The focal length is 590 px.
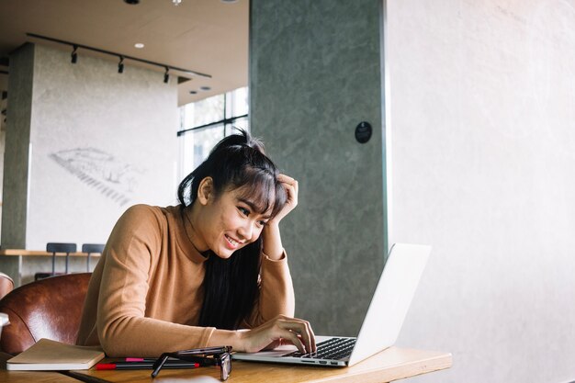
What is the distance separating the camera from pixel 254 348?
115 centimetres

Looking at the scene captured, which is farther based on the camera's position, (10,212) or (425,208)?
(10,212)

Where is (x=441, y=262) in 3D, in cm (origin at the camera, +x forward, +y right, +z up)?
(263, 68, -31)

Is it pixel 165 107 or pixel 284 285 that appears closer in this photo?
pixel 284 285

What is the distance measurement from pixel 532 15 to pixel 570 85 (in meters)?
0.60

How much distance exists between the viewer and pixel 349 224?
251 cm

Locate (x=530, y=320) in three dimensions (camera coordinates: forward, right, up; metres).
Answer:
(3.15, 1.29, -0.68)

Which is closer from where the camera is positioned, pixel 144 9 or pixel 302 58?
pixel 302 58

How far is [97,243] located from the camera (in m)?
6.73

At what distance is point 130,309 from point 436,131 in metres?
1.81

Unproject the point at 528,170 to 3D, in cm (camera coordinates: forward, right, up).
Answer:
(326, 132, 12)

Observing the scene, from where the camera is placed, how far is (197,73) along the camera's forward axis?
777cm

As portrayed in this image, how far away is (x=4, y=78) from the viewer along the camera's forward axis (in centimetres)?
801

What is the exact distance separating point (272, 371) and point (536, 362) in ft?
8.48

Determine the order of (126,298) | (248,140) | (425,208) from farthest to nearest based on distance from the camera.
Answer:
(425,208) > (248,140) > (126,298)

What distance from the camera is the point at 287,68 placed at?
285 cm

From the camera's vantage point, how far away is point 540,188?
3328 mm

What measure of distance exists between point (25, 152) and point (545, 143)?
5.60 metres

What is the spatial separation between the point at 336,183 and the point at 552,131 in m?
1.66

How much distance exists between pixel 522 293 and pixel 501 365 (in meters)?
0.44

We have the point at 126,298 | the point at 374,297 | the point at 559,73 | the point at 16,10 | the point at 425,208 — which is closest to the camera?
the point at 374,297

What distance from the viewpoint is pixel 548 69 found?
3533mm

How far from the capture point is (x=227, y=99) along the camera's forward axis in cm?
920
